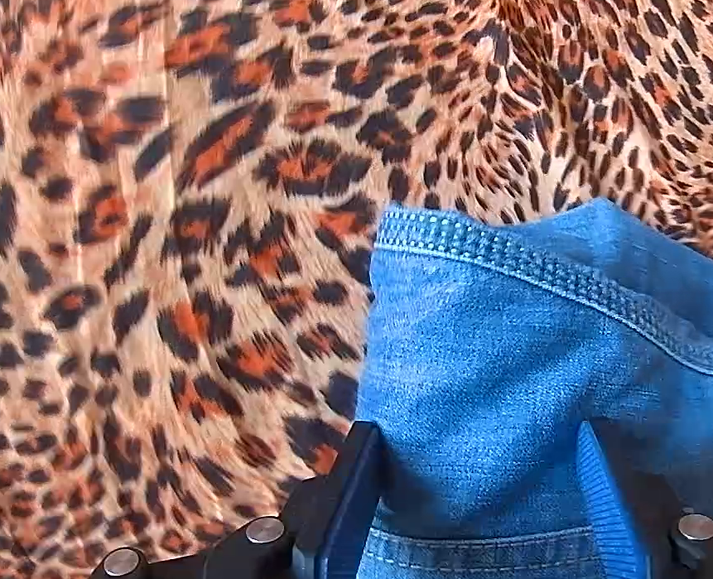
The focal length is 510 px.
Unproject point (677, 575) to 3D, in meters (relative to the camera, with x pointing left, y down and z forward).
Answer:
(-0.045, 0.044, 0.057)

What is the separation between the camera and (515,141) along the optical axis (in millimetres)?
154

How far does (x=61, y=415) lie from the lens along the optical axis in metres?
0.13

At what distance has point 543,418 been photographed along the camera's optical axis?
10.2 cm

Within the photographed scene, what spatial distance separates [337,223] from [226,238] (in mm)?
32

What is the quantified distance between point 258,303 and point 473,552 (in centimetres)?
8.5

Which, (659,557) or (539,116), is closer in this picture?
(659,557)

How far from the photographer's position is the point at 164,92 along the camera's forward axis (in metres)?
0.14

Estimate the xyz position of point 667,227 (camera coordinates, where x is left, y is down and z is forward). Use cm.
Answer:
(-11.4, -2.4, 16.5)

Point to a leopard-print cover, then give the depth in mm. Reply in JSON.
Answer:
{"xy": [225, 65], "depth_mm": 139}

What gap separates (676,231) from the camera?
16.6cm

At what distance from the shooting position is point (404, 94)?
0.15 metres

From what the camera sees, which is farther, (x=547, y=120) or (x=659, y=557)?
(x=547, y=120)

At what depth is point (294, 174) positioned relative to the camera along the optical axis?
0.472ft

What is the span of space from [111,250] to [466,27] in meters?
0.13

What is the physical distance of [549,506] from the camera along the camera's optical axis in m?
0.10

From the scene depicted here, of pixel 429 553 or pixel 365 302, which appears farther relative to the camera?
pixel 365 302

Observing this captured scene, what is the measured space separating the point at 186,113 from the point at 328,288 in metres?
0.07
